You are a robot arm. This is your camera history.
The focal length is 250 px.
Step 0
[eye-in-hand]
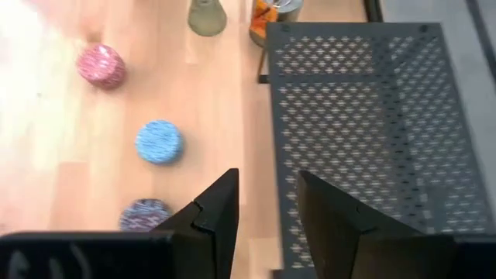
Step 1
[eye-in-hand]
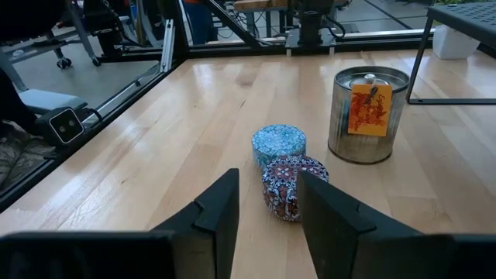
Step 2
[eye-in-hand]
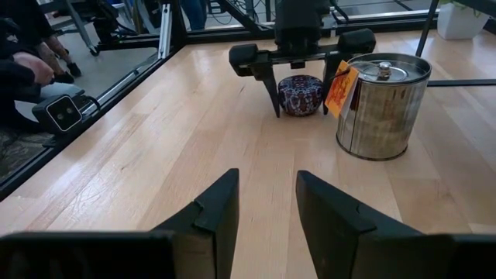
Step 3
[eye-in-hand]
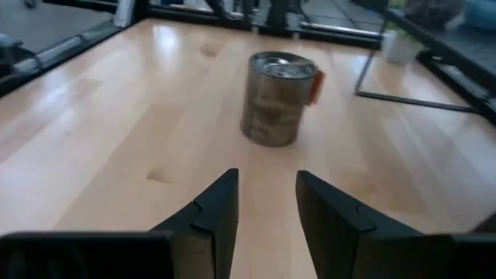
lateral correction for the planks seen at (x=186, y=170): left
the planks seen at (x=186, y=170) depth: 0.261 meters
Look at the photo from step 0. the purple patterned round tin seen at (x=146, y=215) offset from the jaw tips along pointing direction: 0.176 meters
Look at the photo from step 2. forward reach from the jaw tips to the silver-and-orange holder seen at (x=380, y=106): 0.135 meters
